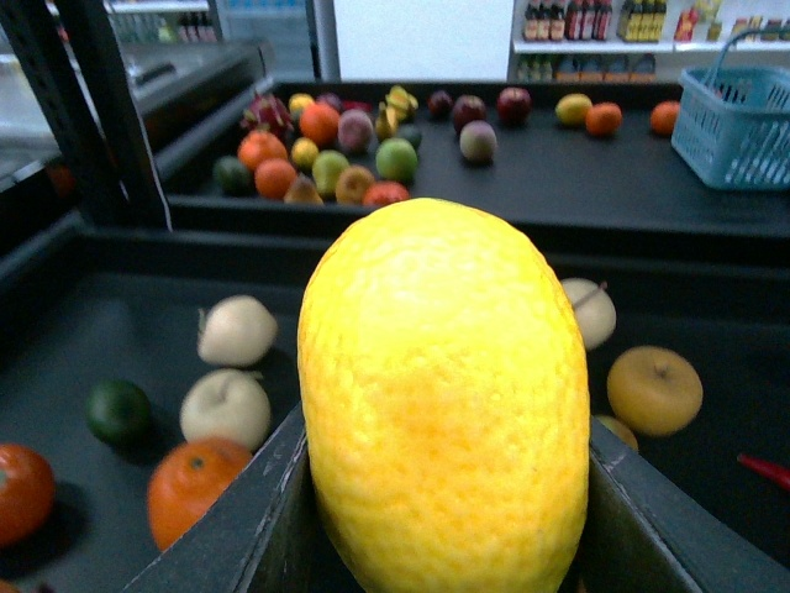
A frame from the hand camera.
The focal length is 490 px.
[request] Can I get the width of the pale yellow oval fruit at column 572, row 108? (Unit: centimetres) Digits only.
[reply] 7.6
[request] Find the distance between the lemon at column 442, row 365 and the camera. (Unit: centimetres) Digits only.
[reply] 6.8
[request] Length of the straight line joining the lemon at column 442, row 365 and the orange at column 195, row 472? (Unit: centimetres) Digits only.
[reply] 36.5
